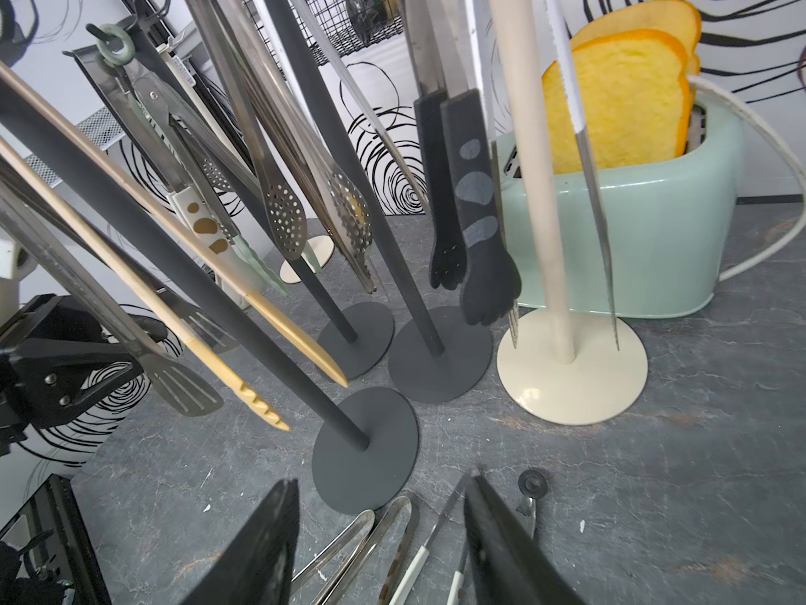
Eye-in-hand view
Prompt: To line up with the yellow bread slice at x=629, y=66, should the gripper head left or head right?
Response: Right.

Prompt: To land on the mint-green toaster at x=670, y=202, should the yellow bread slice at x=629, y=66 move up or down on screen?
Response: Down.

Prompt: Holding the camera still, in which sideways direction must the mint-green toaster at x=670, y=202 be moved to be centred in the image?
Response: Left.

